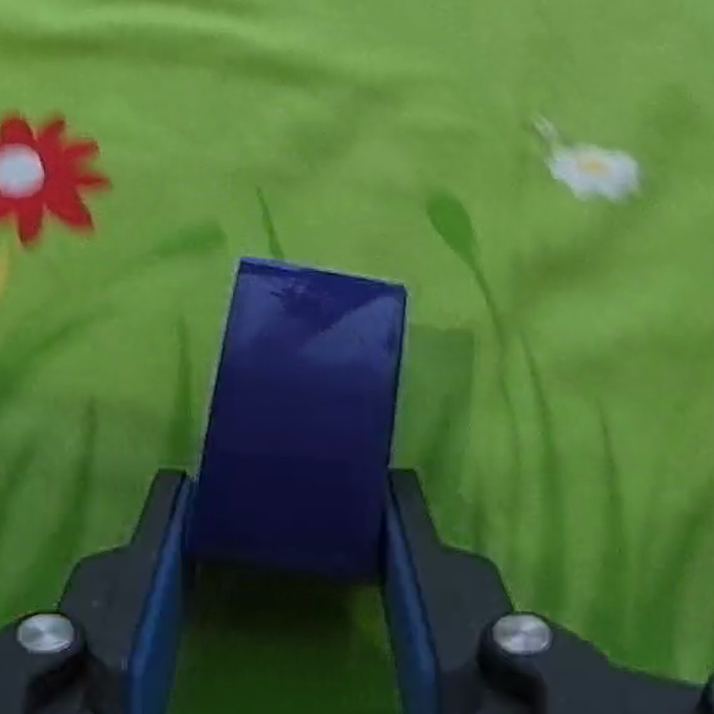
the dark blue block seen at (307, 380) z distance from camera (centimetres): 11.4
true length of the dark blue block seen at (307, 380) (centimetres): 4.7
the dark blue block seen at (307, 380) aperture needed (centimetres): 2.7
